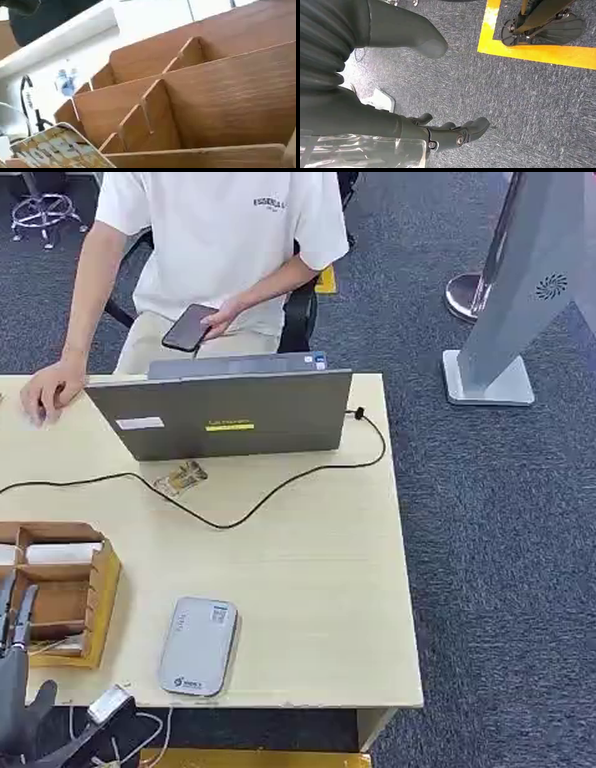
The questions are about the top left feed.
Of pixel [233, 39] and the box at [239, 100], the shallower in depth is the box at [239, 100].
The straight-line distance between the box at [239, 100] and pixel [146, 133] is 5.6 cm.
From the lens, pixel [179, 100] is about 22.9 cm away.
The 3D distance between pixel [233, 39] and pixel [179, 100] comes to 5.7 cm.
The z-distance from the camera to pixel [275, 119] is 19.5 cm.
Straight-line distance, pixel [223, 91] to pixel [99, 114]: 10.9 cm.
Relative to the camera, pixel [146, 133] sits at a depth of 21.5 cm.
